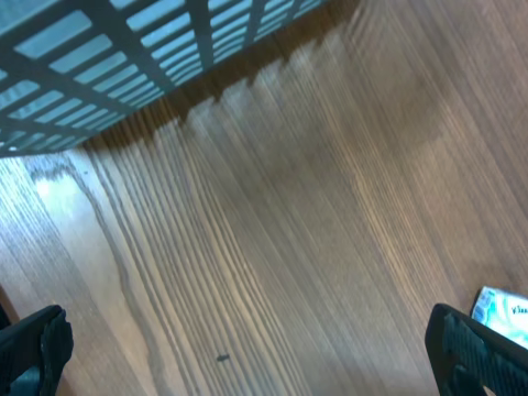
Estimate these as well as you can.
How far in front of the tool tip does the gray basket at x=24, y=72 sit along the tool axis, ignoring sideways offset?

2.9 inches

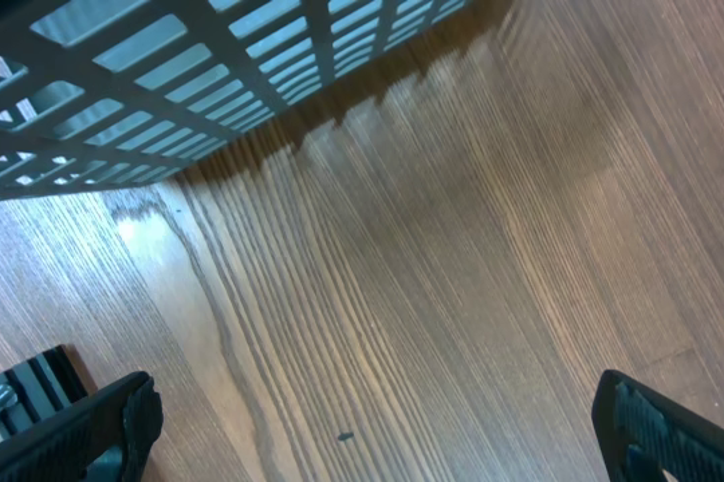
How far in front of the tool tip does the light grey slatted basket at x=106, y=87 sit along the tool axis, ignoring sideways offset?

2.9 inches

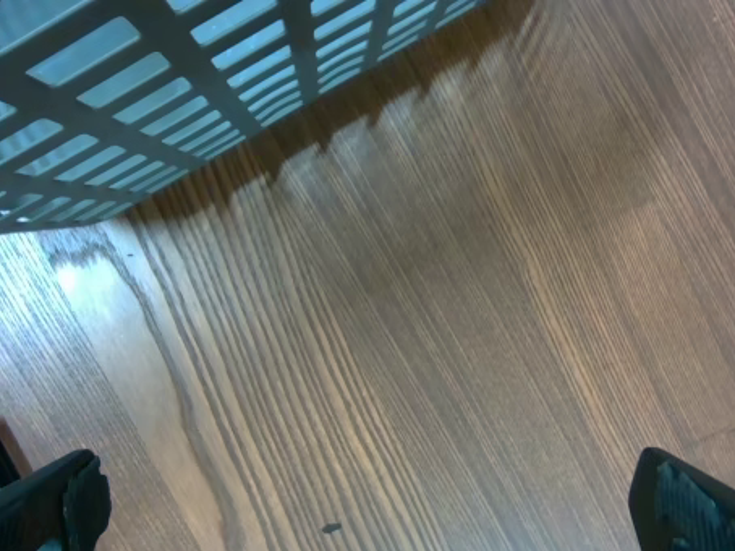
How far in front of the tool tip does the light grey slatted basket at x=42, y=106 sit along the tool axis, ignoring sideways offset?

2.9 inches

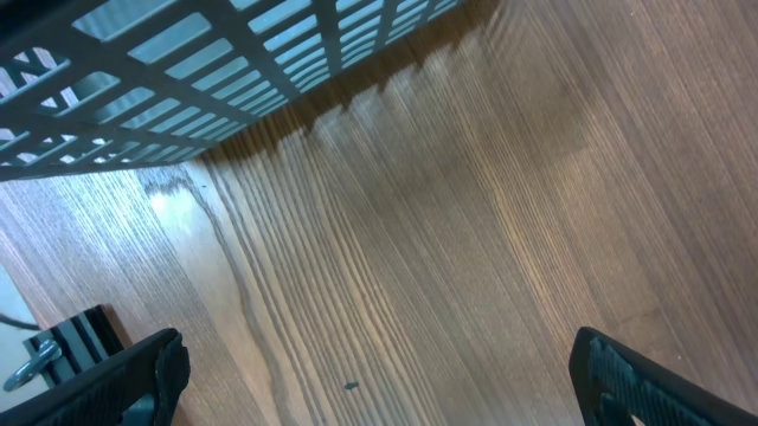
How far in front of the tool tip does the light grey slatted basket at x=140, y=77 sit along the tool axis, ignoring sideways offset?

2.9 inches

